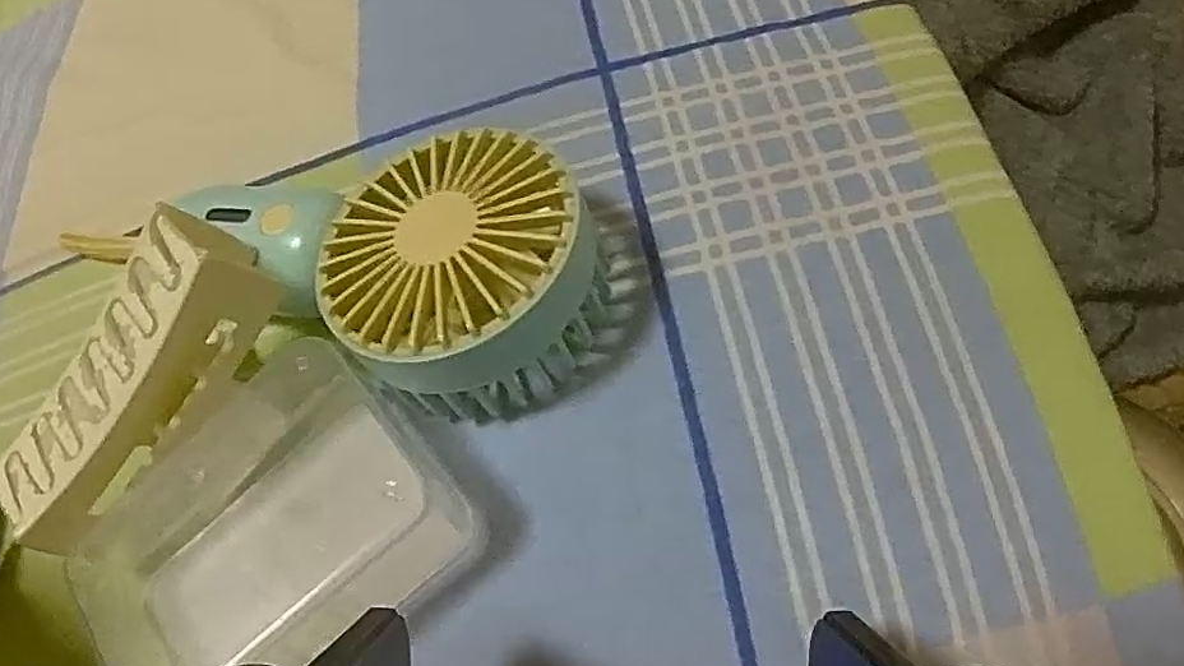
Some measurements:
(1) How wide does the hand have to open to take the fan at 459,281? No need to be exact.
Solution: approx. 2 inches
(2) Would you say the grey cloth or the fan at 459,281 is farther from the camera?
Solution: the grey cloth
